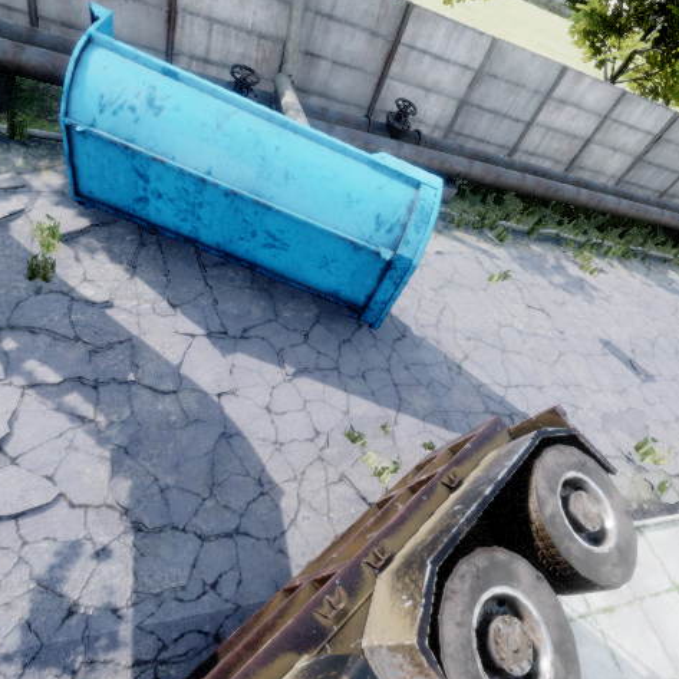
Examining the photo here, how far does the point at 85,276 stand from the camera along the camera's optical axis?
745 centimetres

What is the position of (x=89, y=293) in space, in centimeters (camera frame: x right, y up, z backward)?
(-389, 71, -722)

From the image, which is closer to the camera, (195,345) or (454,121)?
(195,345)

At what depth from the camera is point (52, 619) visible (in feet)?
14.8

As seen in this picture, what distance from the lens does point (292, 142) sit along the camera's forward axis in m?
7.08

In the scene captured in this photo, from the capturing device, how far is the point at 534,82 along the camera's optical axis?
1489cm

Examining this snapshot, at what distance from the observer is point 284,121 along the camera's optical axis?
7161 millimetres

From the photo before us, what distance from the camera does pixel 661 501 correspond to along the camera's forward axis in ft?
28.0

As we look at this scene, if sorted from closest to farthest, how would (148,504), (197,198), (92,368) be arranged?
(148,504) < (92,368) < (197,198)

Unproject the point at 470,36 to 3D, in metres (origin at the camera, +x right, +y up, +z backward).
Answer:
(3.74, 8.65, -13.32)

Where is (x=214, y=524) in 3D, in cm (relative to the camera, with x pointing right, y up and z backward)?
(-152, -226, -555)

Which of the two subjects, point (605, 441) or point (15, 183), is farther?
point (605, 441)

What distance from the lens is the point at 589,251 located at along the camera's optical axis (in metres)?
15.0

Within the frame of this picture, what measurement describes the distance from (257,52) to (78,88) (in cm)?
728

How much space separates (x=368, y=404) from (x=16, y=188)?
23.5ft

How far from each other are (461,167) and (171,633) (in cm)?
1264

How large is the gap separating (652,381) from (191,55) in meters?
14.3

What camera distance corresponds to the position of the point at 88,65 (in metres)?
6.67

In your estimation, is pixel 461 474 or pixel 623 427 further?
pixel 623 427

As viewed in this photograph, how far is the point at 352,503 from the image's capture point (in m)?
6.40

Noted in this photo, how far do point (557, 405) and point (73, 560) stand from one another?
535cm

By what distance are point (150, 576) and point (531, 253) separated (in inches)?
503

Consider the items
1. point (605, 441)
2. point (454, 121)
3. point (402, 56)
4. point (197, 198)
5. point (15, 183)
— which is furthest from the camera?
point (454, 121)
